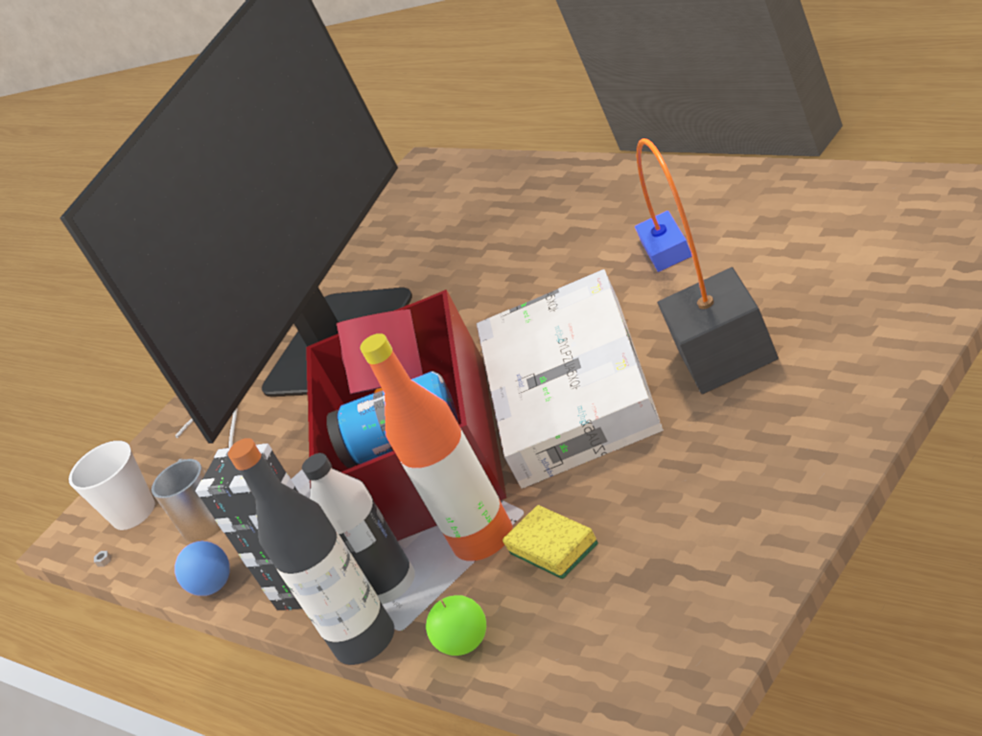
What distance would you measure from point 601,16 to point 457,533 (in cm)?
192.4

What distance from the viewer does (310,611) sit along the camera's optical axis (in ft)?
6.32

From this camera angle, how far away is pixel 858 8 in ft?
13.12

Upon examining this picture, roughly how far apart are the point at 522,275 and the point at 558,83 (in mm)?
1938

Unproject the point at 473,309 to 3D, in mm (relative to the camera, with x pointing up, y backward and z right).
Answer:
(82, -2440, -25)

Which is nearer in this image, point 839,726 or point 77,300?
point 839,726

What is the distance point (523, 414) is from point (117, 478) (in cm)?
57.0

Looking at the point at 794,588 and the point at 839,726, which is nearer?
the point at 794,588

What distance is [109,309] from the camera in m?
4.34

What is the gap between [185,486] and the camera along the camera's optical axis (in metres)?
2.30

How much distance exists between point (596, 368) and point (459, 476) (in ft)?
0.86

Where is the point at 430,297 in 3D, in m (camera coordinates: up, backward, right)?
(0.091, -2.270, -0.078)

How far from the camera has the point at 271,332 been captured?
7.798 feet

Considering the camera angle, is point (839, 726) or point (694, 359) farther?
point (839, 726)

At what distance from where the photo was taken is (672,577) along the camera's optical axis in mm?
1873

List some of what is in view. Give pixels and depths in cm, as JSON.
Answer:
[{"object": "monitor", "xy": [240, 210], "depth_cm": 233.4}]

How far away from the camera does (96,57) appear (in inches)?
219.84

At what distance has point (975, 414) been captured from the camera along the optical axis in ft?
9.28
